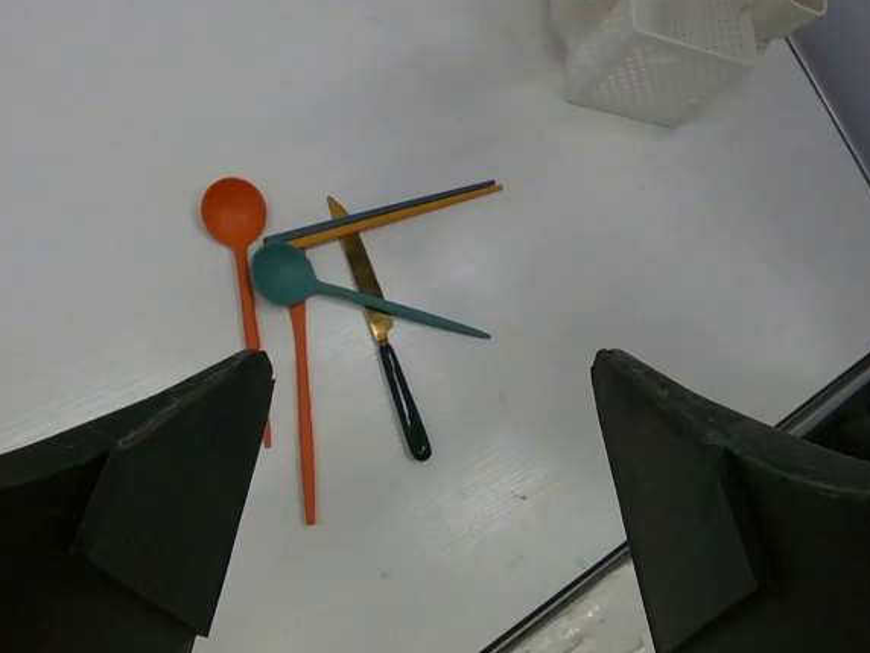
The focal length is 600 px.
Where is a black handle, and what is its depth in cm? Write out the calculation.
Position in the image: (414, 433)
Edge pixels: (385, 343), (424, 460)
Span in pixels = √((424 − 385)² + (460 − 343)²) = 123 px
Physical span ≈ 8.3 cm
Distance from the camera = focal length × physical span / span in pixels = 600 × 8.3 / 123 = 40.5 cm
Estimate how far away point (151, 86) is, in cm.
40.6
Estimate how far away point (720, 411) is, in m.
0.10
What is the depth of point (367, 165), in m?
0.45
